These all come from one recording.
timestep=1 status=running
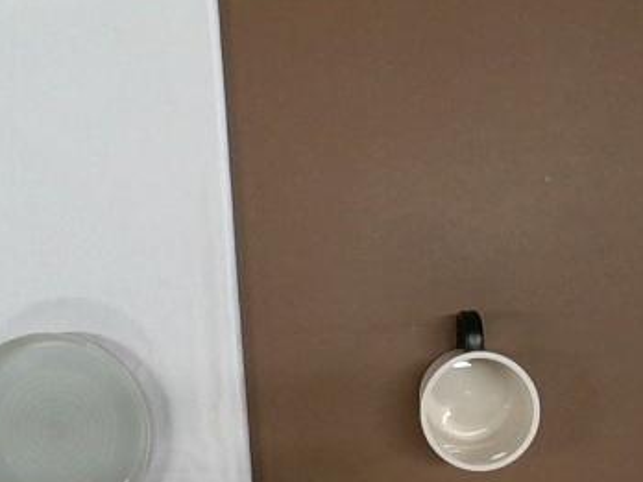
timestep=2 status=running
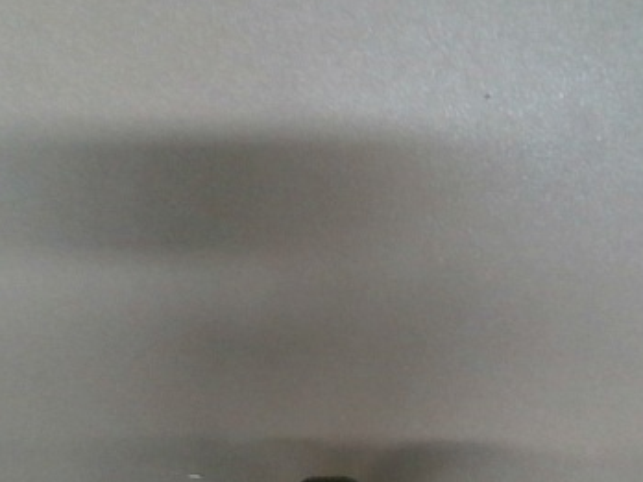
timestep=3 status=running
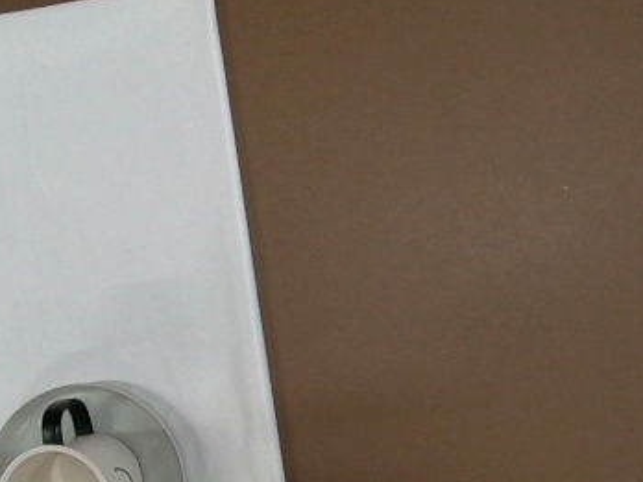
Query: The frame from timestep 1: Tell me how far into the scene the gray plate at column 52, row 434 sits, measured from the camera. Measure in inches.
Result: ~25.6 inches
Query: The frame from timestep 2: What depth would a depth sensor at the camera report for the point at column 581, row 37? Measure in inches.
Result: ~7.3 inches
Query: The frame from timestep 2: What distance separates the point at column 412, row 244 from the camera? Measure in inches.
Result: ~7.7 inches
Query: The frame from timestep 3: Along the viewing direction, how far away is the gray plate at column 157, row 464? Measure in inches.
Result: ~25.1 inches
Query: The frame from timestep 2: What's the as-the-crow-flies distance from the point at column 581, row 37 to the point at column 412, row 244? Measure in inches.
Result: ~2.7 inches
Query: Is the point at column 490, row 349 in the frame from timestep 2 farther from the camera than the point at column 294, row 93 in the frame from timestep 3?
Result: No
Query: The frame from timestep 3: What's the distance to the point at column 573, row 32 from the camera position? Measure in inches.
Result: ~25.0 inches
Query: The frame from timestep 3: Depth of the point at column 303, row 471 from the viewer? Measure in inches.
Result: ~24.9 inches
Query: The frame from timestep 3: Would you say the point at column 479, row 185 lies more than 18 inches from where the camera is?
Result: Yes
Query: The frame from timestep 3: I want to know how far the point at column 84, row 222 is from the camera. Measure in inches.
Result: ~26.7 inches
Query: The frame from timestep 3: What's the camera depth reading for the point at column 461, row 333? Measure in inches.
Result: ~24.7 inches
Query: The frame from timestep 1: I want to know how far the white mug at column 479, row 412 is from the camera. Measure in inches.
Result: ~24.7 inches
